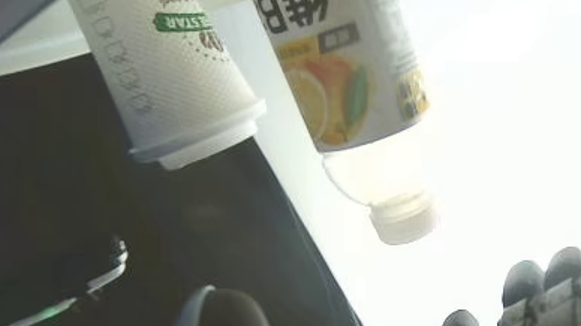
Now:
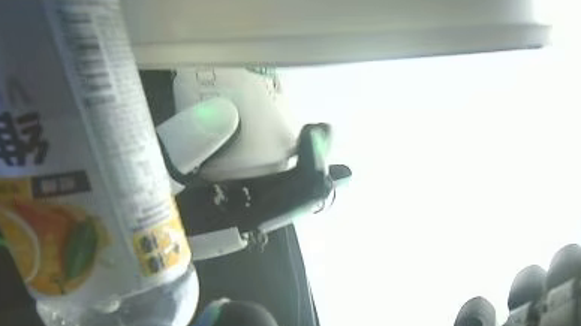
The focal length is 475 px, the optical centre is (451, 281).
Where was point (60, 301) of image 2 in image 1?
moved
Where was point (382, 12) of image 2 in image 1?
out of view
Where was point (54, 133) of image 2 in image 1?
moved
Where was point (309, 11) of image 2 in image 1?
out of view
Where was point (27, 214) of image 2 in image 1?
moved
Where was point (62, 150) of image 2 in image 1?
moved
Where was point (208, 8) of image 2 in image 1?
out of view
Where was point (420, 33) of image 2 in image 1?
out of view
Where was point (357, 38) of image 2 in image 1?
out of view
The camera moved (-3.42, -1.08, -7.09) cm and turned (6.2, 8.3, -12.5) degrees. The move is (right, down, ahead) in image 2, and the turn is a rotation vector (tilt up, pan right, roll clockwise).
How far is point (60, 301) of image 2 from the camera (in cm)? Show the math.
Match in image 1: it moved, so can't triangulate
Estimated depth ≈ 16.4 cm
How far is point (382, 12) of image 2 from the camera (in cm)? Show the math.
Match in image 1: out of view, so can't triangulate
Estimated depth ≈ 18.1 cm
